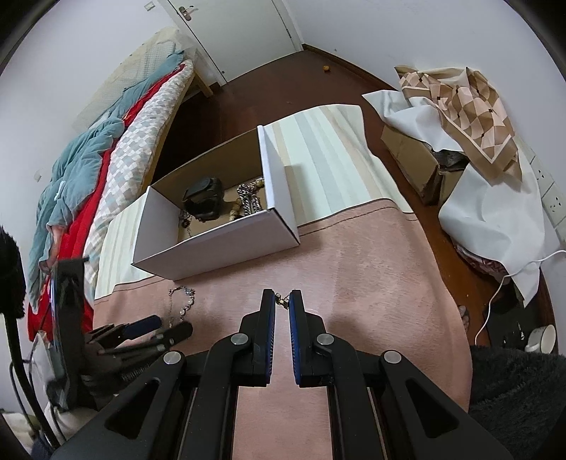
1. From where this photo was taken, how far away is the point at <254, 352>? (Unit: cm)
Roughly 7.4 centimetres from the viewpoint.
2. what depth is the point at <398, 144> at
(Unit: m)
About 0.573 metres.
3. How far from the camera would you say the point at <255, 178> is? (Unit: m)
Looks like 0.280 metres.
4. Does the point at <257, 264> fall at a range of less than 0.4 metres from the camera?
Yes.
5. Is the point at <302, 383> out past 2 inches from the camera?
Yes.
